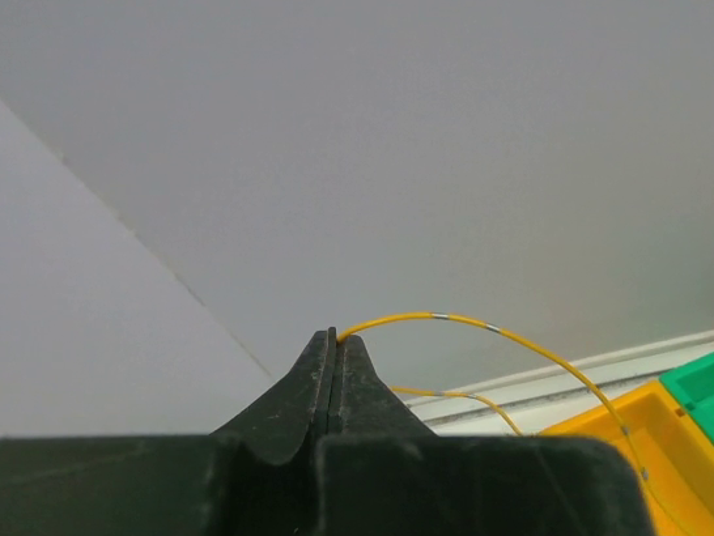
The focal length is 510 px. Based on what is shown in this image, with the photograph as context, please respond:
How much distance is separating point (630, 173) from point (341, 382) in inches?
13.74

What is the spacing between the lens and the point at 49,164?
0.968 ft

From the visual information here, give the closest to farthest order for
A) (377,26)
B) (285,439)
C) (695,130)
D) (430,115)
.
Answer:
1. (285,439)
2. (377,26)
3. (430,115)
4. (695,130)

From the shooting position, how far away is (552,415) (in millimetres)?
536

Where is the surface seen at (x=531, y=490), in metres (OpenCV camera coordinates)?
(0.011, 0.014, 0.031)

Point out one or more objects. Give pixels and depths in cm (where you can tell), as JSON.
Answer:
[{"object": "yellow bin", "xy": [670, 468], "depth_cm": 46.0}, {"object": "single yellow wire", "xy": [460, 318]}]

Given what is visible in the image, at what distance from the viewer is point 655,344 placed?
21.64 inches

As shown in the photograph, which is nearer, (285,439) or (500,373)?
(285,439)

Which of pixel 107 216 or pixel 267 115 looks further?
pixel 107 216

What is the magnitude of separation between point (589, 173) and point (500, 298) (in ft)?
0.489

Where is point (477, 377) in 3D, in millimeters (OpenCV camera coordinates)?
(138, 125, 580)

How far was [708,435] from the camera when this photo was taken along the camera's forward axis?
16.02 inches

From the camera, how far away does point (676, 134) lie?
347mm

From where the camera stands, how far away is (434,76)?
0.301 metres

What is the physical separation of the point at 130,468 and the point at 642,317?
0.572 m

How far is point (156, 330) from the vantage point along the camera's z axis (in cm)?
36.2

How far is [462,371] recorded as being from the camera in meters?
0.570

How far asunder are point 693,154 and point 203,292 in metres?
0.386
